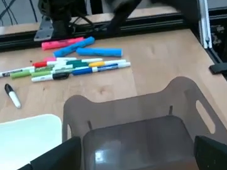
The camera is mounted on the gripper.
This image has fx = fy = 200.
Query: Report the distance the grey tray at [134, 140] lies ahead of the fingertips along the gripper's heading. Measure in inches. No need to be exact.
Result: 8
